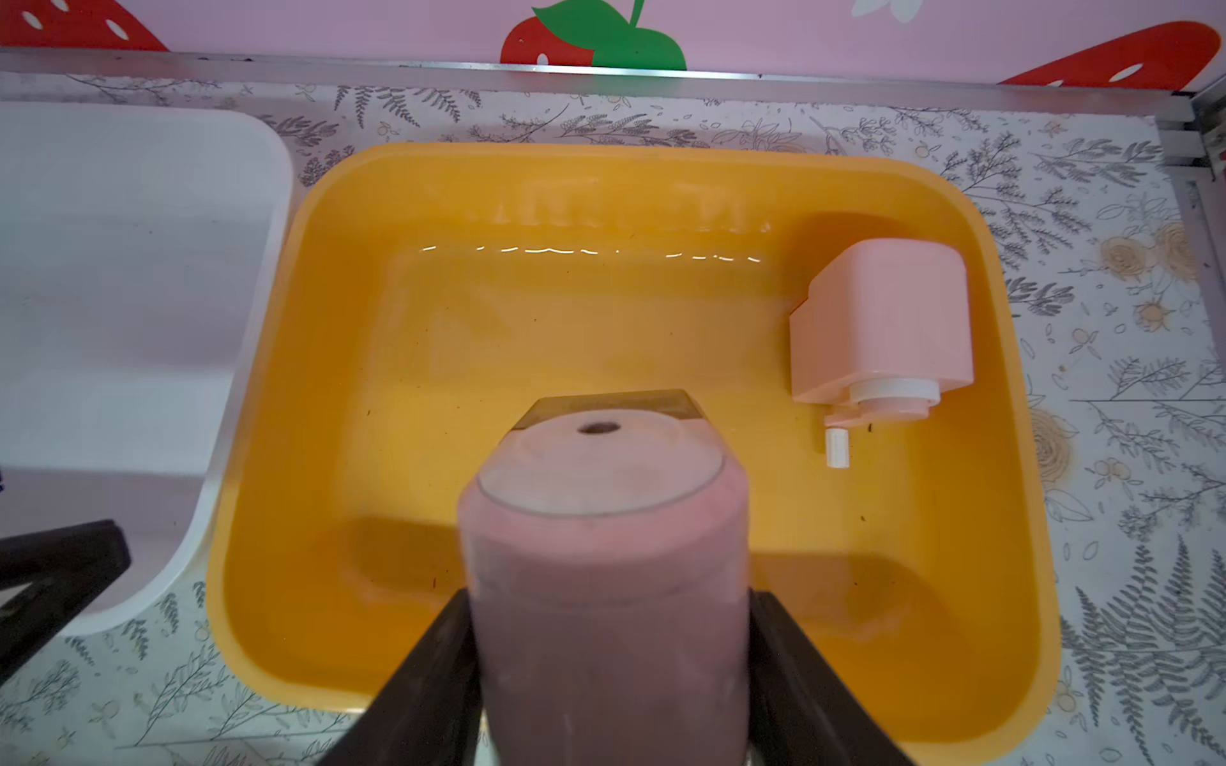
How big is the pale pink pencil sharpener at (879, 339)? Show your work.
True size ≈ 8.0 cm
Opposite edges: (873, 239), (885, 421)
Size in pixels = √((885 - 873)² + (421 - 239)²) = 182 px
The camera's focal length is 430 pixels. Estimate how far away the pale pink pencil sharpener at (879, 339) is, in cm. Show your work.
Distance from the camera = focal length · true size / size in pixels = 430 · 8.0 / 182 = 18.9 cm
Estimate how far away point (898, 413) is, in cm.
19.5
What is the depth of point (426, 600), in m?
0.245
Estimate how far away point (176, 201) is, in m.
0.301
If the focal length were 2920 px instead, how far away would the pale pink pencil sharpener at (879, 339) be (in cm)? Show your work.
Distance from the camera = focal length · true size / size in pixels = 2920 · 8.0 / 182 = 128.4 cm
